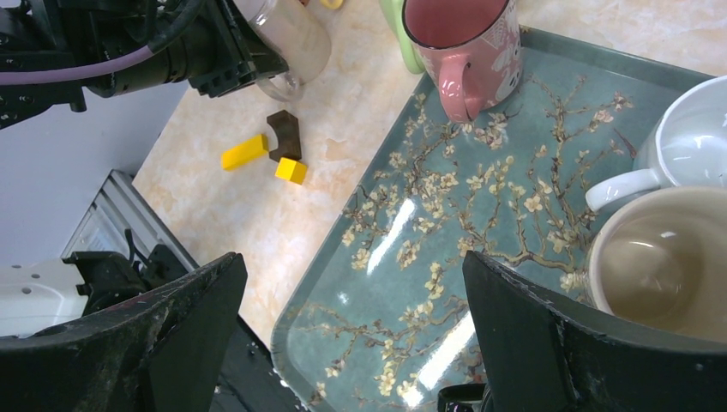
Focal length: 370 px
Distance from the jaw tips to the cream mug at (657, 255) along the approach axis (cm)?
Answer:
Close to 7.8 centimeters.
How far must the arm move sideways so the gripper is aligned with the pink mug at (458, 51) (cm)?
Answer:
Close to 7.7 centimeters right.
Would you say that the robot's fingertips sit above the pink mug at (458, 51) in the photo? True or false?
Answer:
False.
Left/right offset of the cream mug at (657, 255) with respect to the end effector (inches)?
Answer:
My estimate is 9.4 inches right.
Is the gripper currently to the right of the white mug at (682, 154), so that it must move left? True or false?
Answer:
False.
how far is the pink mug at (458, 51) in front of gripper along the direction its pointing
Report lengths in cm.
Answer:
I'd say 19.3 centimeters.
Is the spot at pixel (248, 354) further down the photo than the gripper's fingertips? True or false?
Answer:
True.
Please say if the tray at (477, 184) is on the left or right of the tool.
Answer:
The tray at (477, 184)? right.
